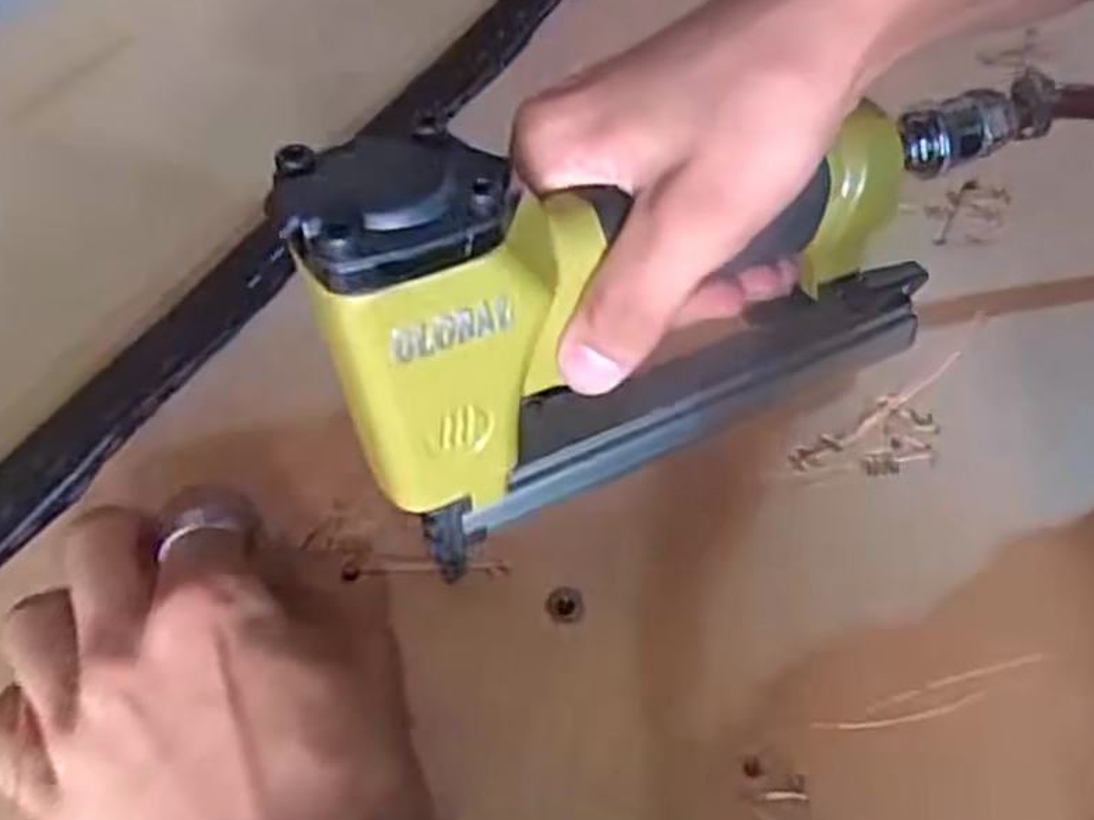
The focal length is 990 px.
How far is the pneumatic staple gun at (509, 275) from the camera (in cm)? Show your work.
Endpoints: (270, 188), (1045, 126)
Physical size ≈ 22.9 cm
Size in the image = √((1045 - 270)² + (188 - 126)²) = 777 px
Distance = focal length · physical size / size in the image = 990 · 22.9 / 777 = 29.2 cm
